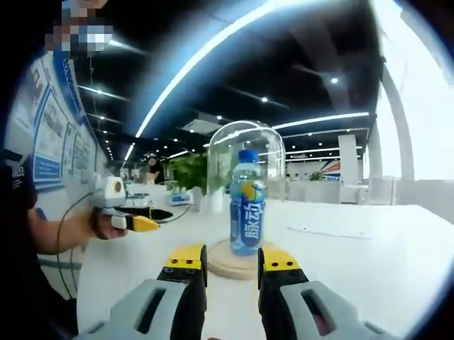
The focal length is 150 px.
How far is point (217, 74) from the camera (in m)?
2.379
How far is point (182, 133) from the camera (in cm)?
473.1
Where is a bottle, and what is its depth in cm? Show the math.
Position in the image: (246, 187)
Edges: (230, 202), (264, 202)
Span in the image = 264 − 230 = 34 px
True span ≈ 6.4 cm
Depth = focal length × true span / span in the image = 150 × 6.4 / 34 = 28.2 cm
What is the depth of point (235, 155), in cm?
30.1
